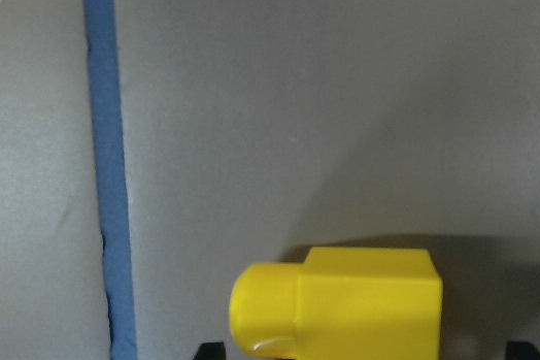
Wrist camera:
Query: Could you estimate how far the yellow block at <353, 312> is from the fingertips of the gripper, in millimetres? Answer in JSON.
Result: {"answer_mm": 44}
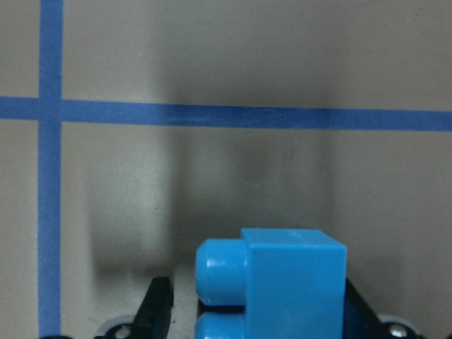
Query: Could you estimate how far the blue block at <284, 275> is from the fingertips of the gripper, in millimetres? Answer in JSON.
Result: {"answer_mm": 42}
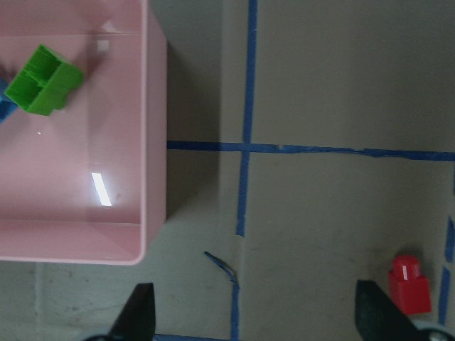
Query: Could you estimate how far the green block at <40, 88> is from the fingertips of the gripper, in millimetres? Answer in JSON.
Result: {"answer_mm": 324}
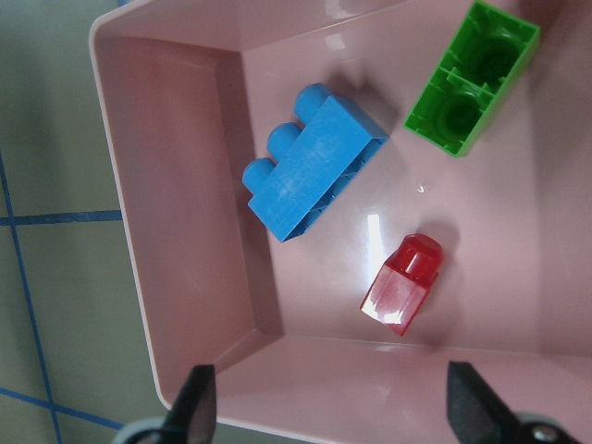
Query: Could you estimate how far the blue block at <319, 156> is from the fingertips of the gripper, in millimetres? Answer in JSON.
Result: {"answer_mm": 145}
